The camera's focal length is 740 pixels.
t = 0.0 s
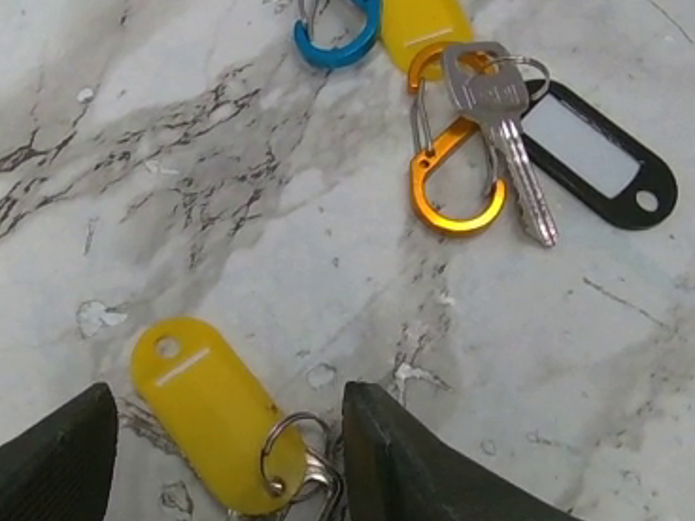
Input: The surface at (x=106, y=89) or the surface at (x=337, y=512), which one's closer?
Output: the surface at (x=337, y=512)
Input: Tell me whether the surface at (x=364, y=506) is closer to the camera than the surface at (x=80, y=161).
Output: yep
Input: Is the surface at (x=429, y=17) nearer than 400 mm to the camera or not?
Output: yep
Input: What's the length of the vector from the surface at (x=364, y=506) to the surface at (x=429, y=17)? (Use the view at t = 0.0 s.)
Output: 130 mm
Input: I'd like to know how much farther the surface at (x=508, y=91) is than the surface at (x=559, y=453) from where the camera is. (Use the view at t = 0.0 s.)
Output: 25 mm
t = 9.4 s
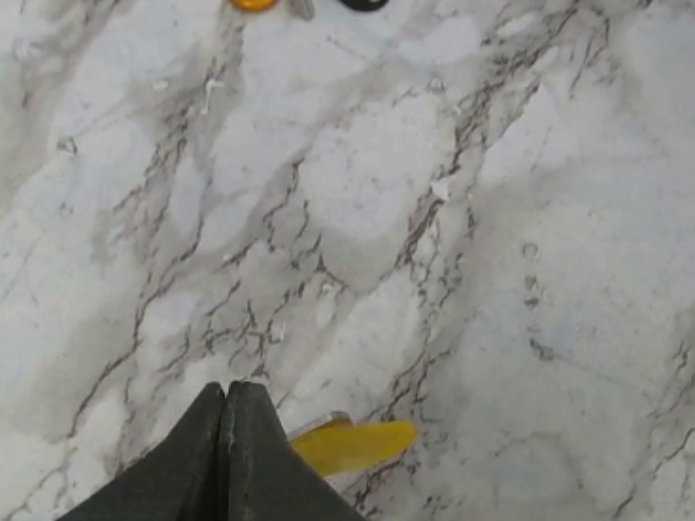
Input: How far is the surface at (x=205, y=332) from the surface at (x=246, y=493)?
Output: 156 mm
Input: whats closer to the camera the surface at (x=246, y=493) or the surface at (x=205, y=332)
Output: the surface at (x=246, y=493)
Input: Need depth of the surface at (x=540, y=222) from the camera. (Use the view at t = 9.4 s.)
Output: 270 mm
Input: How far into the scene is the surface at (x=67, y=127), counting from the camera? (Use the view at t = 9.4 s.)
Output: 259 mm
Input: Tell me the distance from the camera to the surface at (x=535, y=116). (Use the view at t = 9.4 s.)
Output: 287 mm
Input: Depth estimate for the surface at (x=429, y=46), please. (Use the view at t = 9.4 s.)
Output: 293 mm
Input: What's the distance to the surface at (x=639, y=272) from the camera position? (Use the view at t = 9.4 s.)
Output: 268 mm
